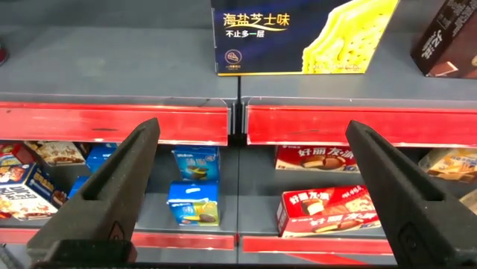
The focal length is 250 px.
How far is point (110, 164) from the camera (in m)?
0.089
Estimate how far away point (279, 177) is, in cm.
65.9
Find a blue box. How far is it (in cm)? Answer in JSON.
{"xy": [197, 161], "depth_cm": 58.1}
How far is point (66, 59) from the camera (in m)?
0.283
